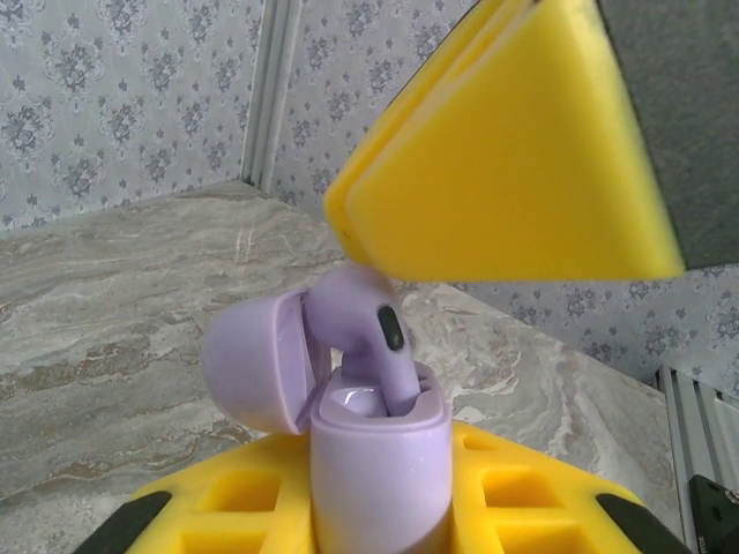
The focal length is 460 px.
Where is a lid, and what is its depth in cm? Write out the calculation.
Pixel: (260, 359)
Endpoints: (255, 297), (279, 431)
Span in pixels = √((279 - 255)² + (431 - 297)²) = 136 px
Actual span ≈ 1.9 cm
Depth = focal length · actual span / span in pixels = 460 · 1.9 / 136 = 6.4 cm
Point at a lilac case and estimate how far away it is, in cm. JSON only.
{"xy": [380, 463], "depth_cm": 5.6}
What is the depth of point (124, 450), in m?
0.31
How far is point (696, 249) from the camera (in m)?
0.05
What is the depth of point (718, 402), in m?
0.58
